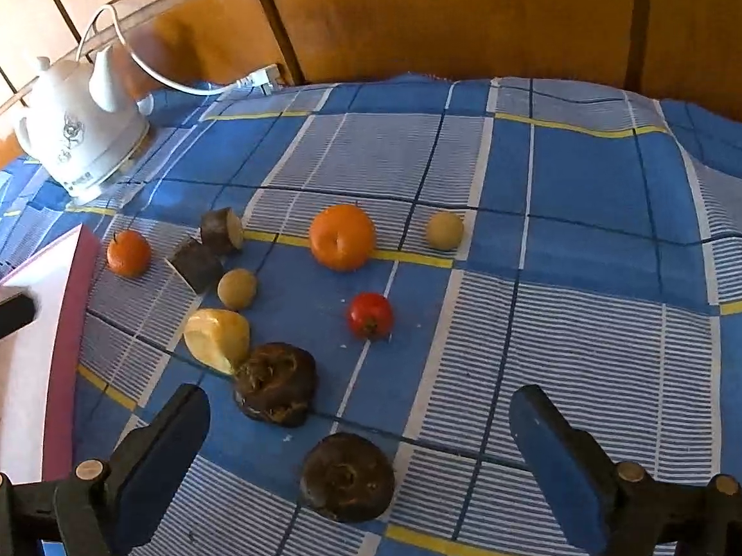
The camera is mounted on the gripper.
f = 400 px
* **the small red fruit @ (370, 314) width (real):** 1.0 inches
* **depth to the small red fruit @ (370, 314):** 8.4 inches
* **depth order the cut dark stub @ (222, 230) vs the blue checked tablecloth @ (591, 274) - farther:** The cut dark stub
